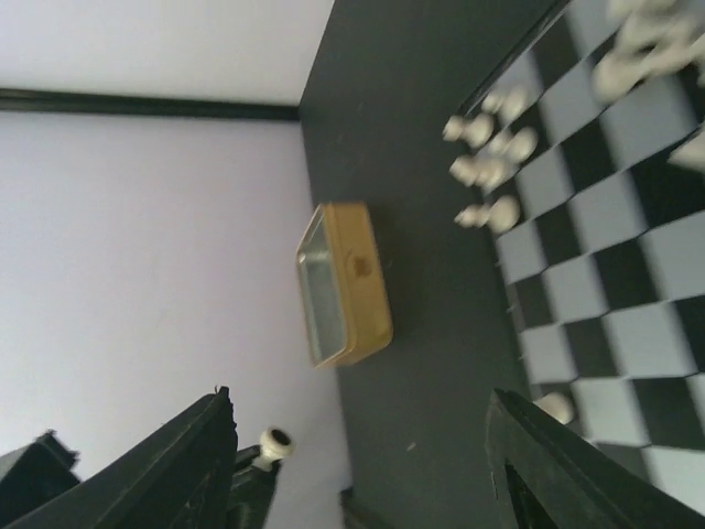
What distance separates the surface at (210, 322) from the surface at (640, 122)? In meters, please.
roughly 0.69 meters
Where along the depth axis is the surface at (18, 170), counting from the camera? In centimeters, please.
roughly 72 centimeters
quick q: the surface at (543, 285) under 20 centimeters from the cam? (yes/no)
no
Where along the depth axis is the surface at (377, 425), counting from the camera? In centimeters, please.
roughly 56 centimeters
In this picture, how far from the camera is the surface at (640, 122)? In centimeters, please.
roughly 19 centimeters
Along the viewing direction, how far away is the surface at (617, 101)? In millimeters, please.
roughly 200 millimeters
